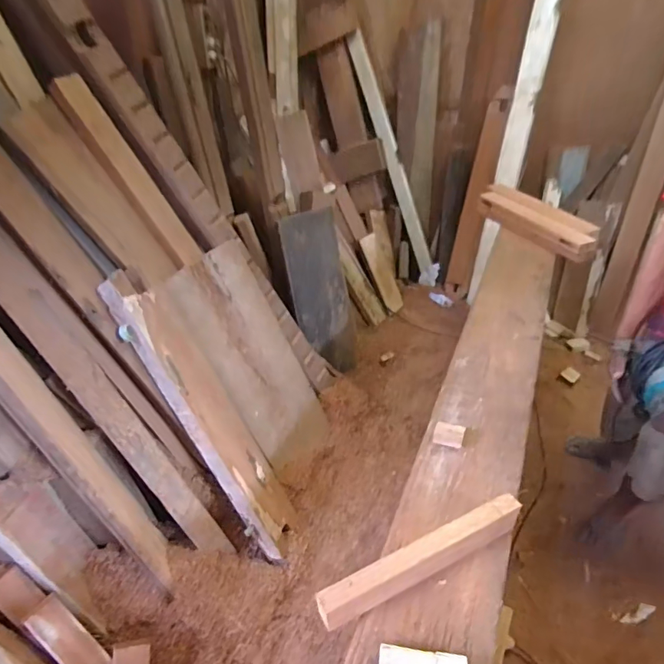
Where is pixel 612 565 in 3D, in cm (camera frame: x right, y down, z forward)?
(85.4, 72.2, 138.6)

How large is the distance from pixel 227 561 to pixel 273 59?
2.178 metres

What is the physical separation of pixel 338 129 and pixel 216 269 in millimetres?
1717

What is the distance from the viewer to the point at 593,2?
2.212m

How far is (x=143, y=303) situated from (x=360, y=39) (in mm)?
2039

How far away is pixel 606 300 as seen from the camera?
95.59 inches

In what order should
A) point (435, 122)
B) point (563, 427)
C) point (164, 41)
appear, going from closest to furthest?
point (164, 41) → point (563, 427) → point (435, 122)

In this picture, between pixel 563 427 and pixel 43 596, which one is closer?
pixel 43 596

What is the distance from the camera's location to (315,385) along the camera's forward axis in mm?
1552

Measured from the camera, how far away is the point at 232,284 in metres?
1.290

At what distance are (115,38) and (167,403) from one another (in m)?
1.341

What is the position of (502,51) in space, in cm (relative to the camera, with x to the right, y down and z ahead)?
(73.1, -118.2, 230.0)

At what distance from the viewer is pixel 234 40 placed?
5.354ft

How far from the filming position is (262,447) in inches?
50.77

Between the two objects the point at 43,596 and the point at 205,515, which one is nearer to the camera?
the point at 43,596

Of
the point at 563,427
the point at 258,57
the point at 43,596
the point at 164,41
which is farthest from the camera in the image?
the point at 563,427

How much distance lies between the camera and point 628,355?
119.3cm

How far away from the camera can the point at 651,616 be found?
49.50 inches

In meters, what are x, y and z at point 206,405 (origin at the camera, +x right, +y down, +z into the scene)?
(-0.307, 0.186, 1.117)

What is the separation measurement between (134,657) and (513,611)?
3.272 ft

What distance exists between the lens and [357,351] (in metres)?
2.150

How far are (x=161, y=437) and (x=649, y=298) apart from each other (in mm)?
1270

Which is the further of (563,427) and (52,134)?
(563,427)
